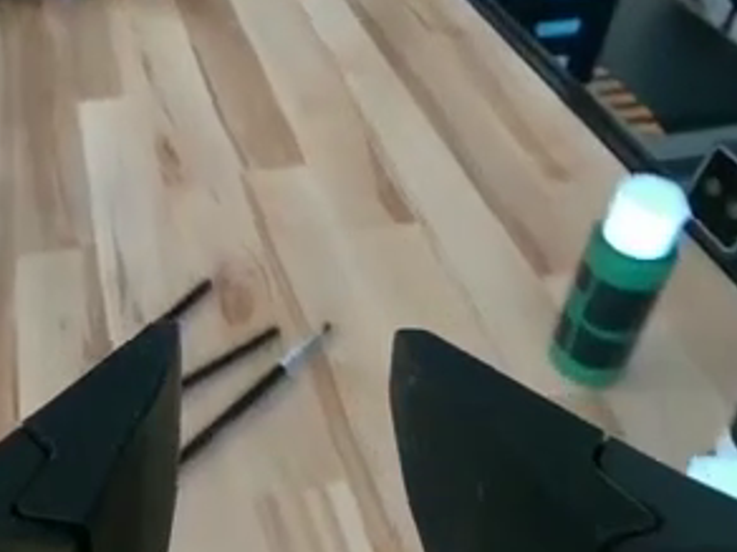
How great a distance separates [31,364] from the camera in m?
0.37

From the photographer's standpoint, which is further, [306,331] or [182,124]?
[182,124]

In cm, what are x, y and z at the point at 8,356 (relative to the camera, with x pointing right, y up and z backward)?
(-17.1, -3.9, -36.7)

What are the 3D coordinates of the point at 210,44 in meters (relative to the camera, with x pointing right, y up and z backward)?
(-0.117, 0.172, -0.587)

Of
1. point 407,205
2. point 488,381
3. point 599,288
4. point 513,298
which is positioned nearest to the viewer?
point 488,381

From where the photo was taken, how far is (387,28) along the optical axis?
0.62 m

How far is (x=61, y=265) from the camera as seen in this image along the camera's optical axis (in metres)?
0.41

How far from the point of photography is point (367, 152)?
507 millimetres

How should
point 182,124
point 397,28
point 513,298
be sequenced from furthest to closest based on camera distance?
point 397,28
point 182,124
point 513,298

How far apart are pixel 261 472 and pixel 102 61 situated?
0.35m

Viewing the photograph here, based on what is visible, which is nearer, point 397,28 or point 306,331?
point 306,331

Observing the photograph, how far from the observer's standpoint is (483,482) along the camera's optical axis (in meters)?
0.08

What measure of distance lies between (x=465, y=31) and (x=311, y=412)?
1.198ft

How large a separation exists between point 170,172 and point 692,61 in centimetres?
201.2

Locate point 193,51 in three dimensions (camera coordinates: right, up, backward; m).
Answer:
(-0.128, 0.164, -0.577)

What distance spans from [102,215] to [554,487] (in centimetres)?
41.1

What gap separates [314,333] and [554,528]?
32.8 cm

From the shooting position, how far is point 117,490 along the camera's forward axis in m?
0.07

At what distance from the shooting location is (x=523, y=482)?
74mm

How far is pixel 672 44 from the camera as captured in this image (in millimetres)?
2259

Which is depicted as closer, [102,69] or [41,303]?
[41,303]

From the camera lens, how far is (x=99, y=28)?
0.59 meters

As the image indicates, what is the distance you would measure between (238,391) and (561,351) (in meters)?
0.15
